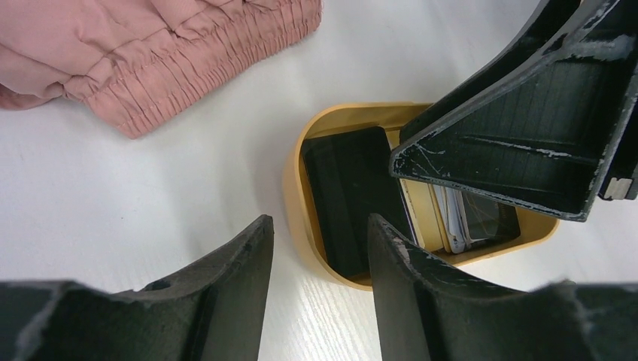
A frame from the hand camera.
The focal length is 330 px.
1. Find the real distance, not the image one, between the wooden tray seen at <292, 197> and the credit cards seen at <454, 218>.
112 mm.
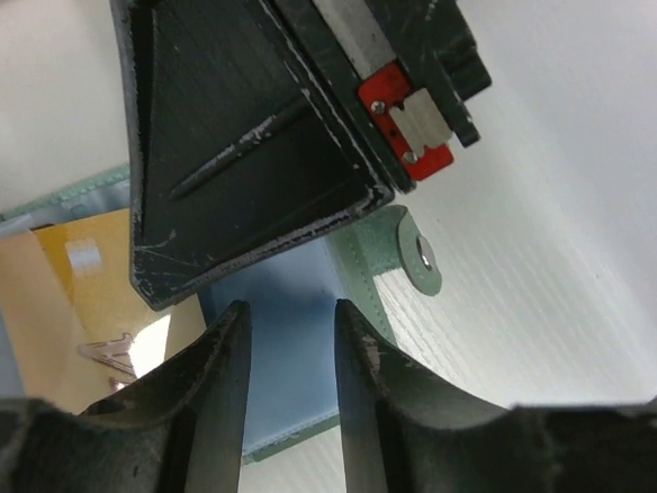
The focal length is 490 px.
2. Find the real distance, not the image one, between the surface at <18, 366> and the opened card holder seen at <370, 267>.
110 mm.
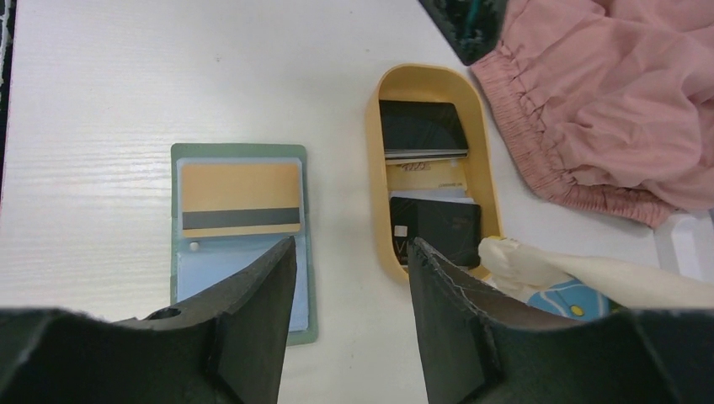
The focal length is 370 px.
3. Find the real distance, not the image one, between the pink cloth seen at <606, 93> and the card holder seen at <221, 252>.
380 mm.
